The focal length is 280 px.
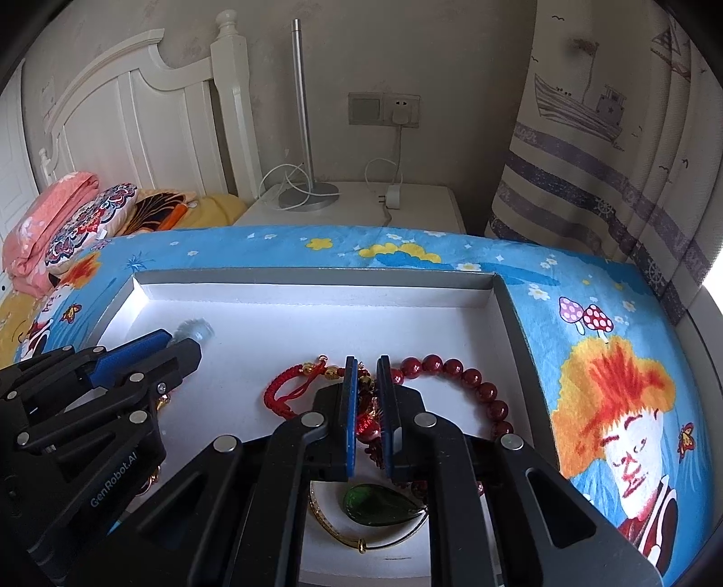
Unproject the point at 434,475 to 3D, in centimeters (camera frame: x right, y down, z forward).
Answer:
(1.7, 4.2, 5.4)

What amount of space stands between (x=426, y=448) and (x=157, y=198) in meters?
0.903

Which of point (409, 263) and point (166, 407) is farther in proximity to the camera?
point (409, 263)

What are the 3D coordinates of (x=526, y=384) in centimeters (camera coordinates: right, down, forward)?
(8.3, 4.4, 11.9)

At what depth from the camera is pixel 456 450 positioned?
61 mm

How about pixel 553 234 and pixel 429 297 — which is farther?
pixel 553 234

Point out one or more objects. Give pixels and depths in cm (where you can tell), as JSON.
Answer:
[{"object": "dark red bead bracelet", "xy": [470, 377]}, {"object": "gold bangle", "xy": [346, 541]}, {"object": "red woven cord bracelet", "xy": [289, 389]}, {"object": "green teardrop pendant", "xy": [377, 504], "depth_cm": 9.6}]

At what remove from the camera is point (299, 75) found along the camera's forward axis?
455 mm

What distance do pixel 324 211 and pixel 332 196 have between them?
0.059m

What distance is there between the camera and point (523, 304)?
0.607 feet

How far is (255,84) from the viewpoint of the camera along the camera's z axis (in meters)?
0.532

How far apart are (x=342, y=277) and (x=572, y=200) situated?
0.404 metres

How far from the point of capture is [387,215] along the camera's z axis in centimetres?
55.9

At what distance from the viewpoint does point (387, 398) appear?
88 millimetres

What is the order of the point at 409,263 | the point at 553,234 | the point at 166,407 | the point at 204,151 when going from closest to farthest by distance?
the point at 166,407 < the point at 409,263 < the point at 553,234 < the point at 204,151

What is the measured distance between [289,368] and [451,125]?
681mm

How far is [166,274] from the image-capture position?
0.181 metres

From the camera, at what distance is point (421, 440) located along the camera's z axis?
0.230 ft
